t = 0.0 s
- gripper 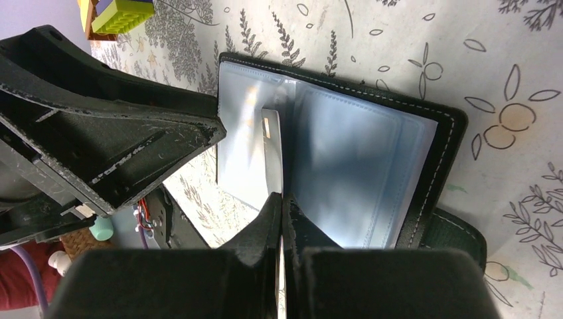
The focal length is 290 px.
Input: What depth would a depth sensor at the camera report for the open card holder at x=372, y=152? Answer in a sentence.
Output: The depth is 4.9 in.
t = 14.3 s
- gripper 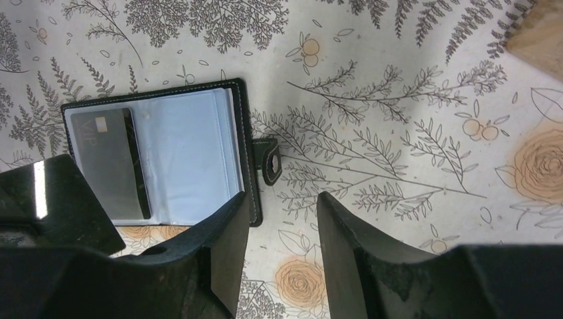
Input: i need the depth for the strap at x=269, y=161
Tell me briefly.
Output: Roughly 7.1 in from the viewpoint.
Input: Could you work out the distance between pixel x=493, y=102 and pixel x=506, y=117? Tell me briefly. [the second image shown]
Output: roughly 0.5 in
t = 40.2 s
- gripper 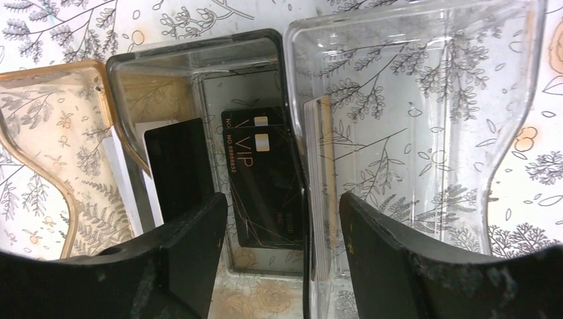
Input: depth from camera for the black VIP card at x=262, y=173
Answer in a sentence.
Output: It's about 7.3 in away.
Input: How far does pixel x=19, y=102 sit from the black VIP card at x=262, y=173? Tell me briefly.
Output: 8.1 in or so.
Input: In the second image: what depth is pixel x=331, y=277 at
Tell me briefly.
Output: Close to 4.2 in.
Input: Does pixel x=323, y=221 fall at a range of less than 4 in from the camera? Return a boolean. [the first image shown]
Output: False
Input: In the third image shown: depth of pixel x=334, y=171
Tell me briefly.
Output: 7.0 in from the camera.
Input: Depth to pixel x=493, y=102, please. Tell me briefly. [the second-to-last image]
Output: Somewhere near 6.2 in.
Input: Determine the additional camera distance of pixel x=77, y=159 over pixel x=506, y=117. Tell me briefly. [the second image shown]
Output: Looks like 2.6 in.
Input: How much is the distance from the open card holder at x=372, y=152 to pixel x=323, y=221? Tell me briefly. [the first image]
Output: 1.9 in or so.
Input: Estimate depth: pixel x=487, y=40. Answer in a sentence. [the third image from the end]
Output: Its depth is about 3.7 in.
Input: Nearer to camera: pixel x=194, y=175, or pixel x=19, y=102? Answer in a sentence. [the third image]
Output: The nearer one is pixel x=194, y=175.
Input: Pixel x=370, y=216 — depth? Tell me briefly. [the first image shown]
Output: Roughly 5.2 in.
